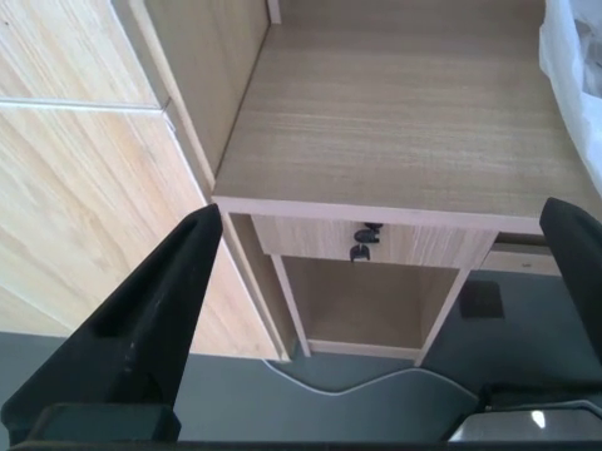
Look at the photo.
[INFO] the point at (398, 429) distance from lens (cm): 92.7
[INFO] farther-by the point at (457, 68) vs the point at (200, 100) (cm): 13.2
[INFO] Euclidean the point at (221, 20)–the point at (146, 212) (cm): 22.6
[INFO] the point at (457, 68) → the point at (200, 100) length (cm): 34.1
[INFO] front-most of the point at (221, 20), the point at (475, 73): point at (221, 20)
